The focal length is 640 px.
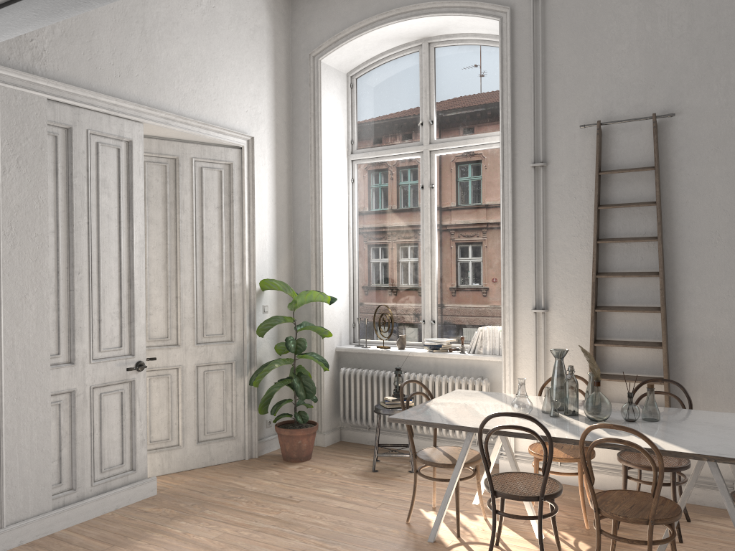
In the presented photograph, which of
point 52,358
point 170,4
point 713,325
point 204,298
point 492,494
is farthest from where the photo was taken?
point 204,298

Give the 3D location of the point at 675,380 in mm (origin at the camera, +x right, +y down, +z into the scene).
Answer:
(2221, 718, 4585)

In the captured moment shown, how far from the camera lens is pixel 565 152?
4.97 m

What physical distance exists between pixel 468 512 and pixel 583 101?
10.4ft

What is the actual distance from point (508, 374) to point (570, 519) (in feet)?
4.20

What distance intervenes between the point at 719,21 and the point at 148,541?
16.9 feet

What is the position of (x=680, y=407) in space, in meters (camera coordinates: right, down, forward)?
(2.25, 0.91, 4.57)

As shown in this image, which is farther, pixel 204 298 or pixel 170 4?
pixel 204 298

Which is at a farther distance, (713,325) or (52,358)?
(713,325)

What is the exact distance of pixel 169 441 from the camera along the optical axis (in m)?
5.36

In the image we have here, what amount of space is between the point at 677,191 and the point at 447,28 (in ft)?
8.38

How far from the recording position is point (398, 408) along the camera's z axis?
5.39 meters

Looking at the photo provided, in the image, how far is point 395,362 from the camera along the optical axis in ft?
19.9

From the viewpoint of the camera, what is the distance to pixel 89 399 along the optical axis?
4.40 m

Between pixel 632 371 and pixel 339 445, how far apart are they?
285cm

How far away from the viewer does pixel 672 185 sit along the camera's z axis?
4.58 metres

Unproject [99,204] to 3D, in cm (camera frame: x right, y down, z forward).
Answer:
(-189, -54, 449)

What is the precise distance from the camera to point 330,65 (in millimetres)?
6285

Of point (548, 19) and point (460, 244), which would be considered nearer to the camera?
point (548, 19)

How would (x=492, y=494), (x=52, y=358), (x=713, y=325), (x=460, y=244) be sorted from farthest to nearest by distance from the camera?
(x=460, y=244), (x=713, y=325), (x=52, y=358), (x=492, y=494)

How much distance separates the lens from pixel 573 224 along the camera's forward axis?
4943 mm

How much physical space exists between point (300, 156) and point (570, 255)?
2807 mm

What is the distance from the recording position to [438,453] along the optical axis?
14.0ft
